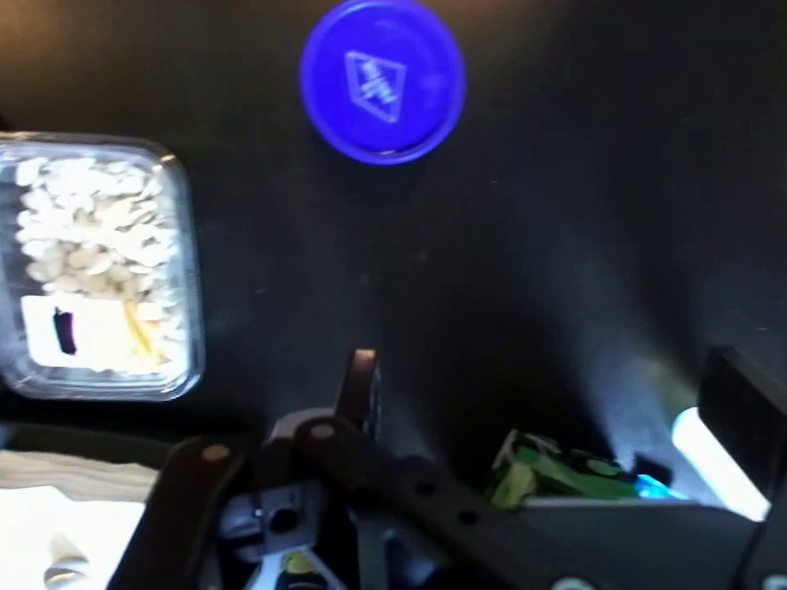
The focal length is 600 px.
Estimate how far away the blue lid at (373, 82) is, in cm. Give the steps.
Physical size ≈ 11.2 cm
Edge pixels: (301, 82), (464, 82)
Apparent size = 464 − 301 = 163 px
Depth = focal length × physical size / apparent size = 600 × 11.2 / 163 = 41.2 cm
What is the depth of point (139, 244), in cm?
41.3
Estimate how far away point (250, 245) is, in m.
0.476
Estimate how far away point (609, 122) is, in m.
0.466
